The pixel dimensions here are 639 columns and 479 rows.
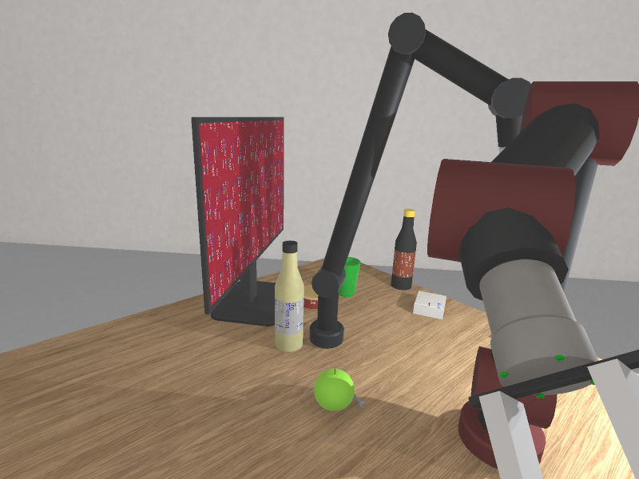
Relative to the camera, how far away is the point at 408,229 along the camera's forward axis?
104.9cm

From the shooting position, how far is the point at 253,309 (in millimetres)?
936

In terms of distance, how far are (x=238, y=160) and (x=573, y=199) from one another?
0.62m

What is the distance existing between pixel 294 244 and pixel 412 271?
18.77 inches

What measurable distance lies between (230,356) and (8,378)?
393 mm

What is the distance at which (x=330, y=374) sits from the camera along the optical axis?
0.63 meters

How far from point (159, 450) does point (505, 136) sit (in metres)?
0.71

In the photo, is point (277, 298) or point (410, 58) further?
point (277, 298)

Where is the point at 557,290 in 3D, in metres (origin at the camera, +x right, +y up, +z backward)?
(0.157, -0.033, -0.248)

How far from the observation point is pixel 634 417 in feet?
0.59

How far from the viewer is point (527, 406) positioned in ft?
1.67

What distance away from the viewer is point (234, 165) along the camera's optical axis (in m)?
0.76

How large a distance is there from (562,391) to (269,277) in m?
0.95

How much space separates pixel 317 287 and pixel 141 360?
0.38 meters

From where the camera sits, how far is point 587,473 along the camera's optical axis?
0.54 m

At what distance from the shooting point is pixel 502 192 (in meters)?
0.29

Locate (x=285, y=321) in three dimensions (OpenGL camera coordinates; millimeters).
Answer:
(-69, -167, -768)

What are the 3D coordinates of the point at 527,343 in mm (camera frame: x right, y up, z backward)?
(123, -62, -223)

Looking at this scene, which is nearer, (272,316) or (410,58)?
(410,58)

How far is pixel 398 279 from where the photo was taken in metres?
1.09
